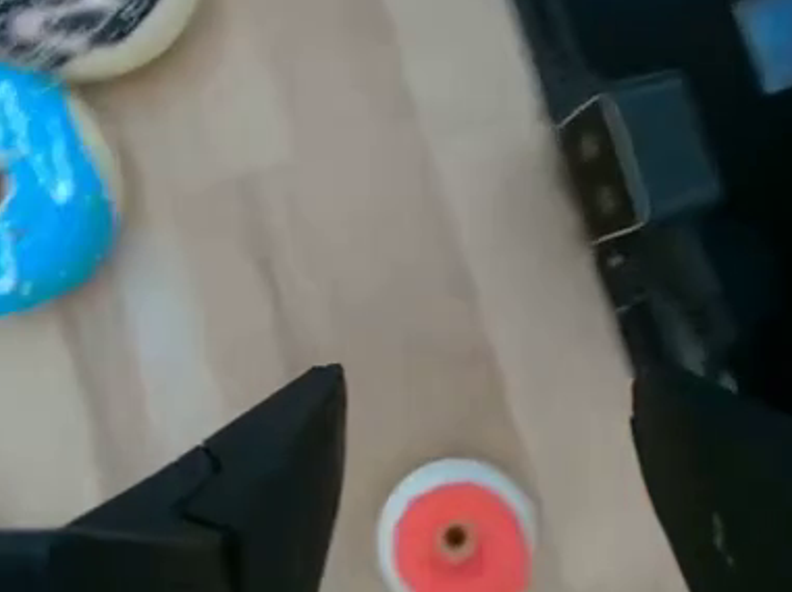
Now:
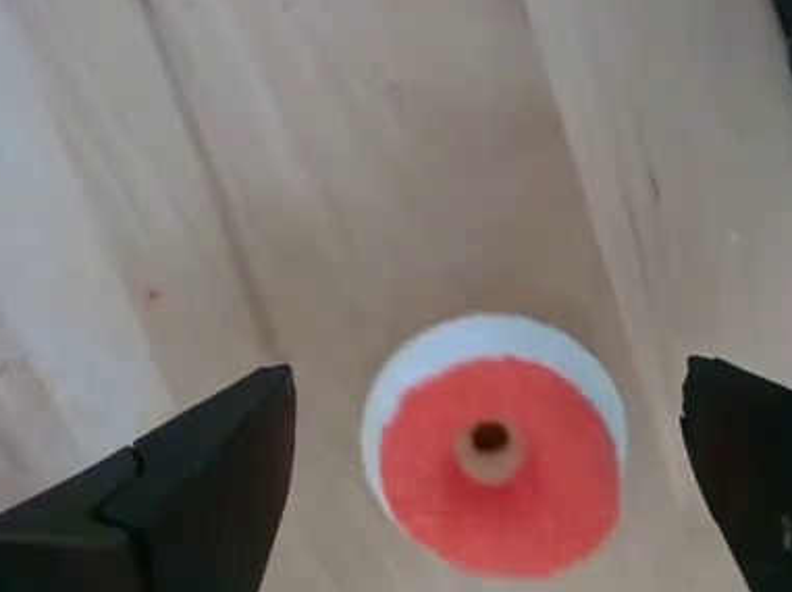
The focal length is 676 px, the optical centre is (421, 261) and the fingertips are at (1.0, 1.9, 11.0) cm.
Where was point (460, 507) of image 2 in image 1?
[440, 578]
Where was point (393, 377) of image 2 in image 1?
[398, 498]
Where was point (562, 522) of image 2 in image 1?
[497, 586]
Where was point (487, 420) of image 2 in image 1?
[453, 523]
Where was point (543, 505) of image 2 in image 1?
[487, 575]
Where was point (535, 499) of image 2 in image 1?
[482, 572]
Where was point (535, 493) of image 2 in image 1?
[482, 568]
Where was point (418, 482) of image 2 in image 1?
[417, 564]
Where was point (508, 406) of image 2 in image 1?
[465, 513]
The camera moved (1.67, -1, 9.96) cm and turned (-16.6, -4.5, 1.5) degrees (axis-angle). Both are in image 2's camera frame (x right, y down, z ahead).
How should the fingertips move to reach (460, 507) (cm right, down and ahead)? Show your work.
In image 1: (440, 578)
Lens distortion: small
Corrected for the turn = (440, 578) rotated by (16.6, 4.5, -1.5) degrees = (495, 362)
Disparity in y = 362 - 507 = -145 px
Pixels from centre = 362 - 261 = 101 px
Depth = (focal length * move down - pixels from centre * move ahead) / disparity = (676 * (-1) - 101 * 9.96) / (-145) = (-676 - 1005.96) / (-145) = -1681.96 / (-145) = 11.6 cm
Right of the camera = (x - centre x) * depth / focal length = (460 - 421) * 11.6 / 676 = 0.7 cm
Down from the camera = (y - centre y) * depth / focal length = (507 - 261) * 11.6 / 676 = 4.2 cm
Offset = (right, down, depth) - fingertips = (0.7, 4.2, 11.6) - (1.0, 1.9, 11.0) = (-0.3, 2.3, 0.6) cm
Would the fingertips close on that exact spot? no
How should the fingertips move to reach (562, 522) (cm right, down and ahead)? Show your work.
In image 1: (497, 586)
Lens distortion: small
Corrected for the turn = (497, 586) rotated by (16.6, 4.5, -1.5) degrees = (548, 369)
Disparity in y = 369 - 522 = -153 px
Pixels from centre = 369 - 261 = 108 px
Depth = (focal length * move down - pixels from centre * move ahead) / disparity = (676 * (-1) - 108 * 9.96) / (-153) = (-676 - 1075.68) / (-153) = -1751.68 / (-153) = 11.4 cm
Right of the camera = (x - centre x) * depth / focal length = (562 - 421) * 11.4 / 676 = 2.4 cm
Down from the camera = (y - centre y) * depth / focal length = (522 - 261) * 11.4 / 676 = 4.4 cm
Offset = (right, down, depth) - fingertips = (2.4, 4.4, 11.4) - (1.0, 1.9, 11.0) = (1.4, 2.5, 0.4) cm
Would the fingertips close on that exact spot? no
